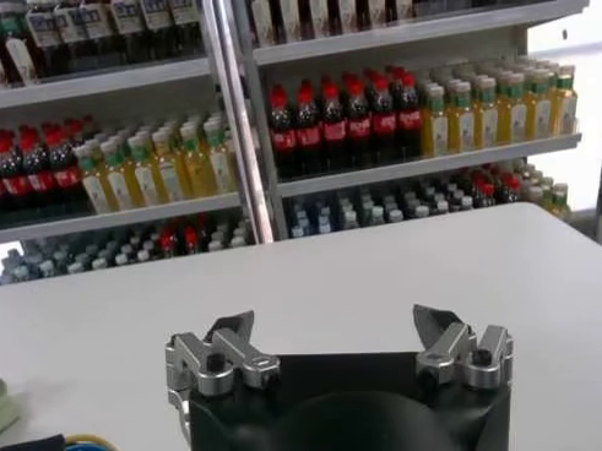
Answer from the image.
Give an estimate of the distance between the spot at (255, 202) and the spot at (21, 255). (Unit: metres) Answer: ~0.917 m
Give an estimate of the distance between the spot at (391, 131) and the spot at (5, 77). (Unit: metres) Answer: ~1.026 m
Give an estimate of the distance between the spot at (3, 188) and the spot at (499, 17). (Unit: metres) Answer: ~1.416 m
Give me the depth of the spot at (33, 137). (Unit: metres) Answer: Its depth is about 1.177 m.
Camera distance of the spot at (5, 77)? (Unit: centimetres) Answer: I'd estimate 110.1 cm.
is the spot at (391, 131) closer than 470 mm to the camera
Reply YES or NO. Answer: NO
